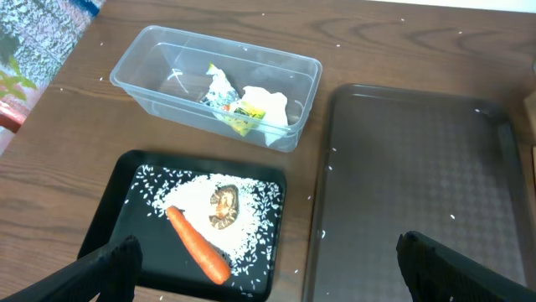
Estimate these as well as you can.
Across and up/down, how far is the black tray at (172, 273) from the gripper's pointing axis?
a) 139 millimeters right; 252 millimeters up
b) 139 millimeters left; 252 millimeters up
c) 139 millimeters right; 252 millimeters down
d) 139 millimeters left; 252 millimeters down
d

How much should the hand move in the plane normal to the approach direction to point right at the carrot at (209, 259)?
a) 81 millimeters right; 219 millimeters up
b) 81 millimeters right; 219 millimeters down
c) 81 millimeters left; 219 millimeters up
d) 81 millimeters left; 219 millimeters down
d

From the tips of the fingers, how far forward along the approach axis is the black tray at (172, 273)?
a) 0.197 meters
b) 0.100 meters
a

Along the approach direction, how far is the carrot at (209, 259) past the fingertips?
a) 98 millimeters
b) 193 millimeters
b

